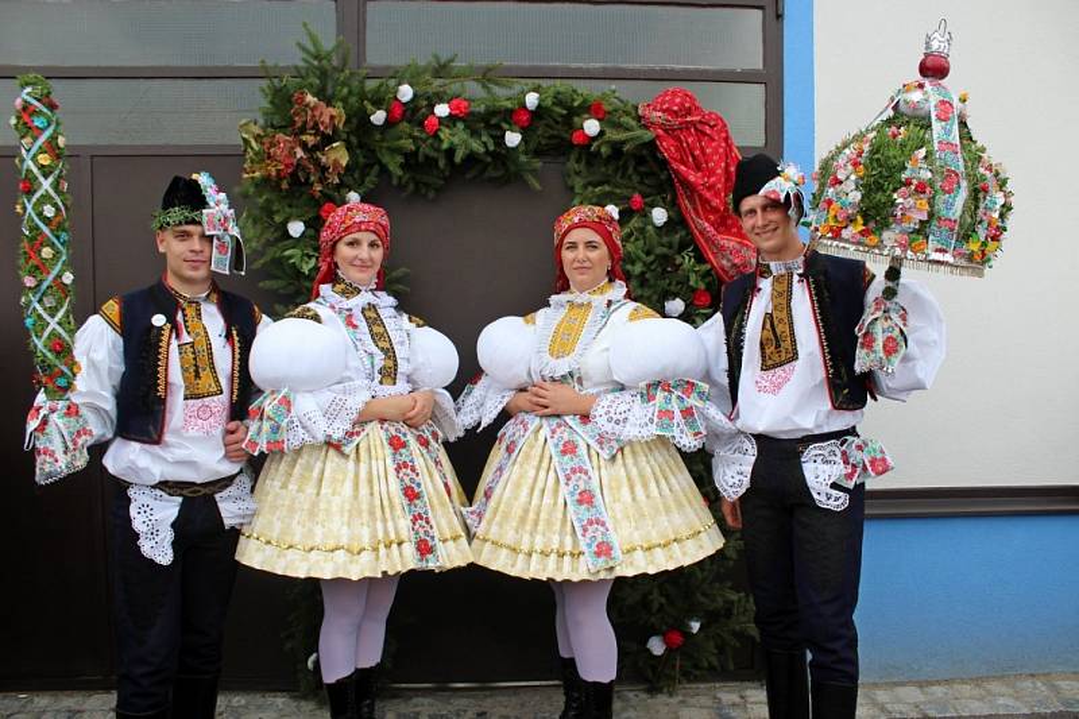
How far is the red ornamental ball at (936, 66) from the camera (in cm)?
238.9
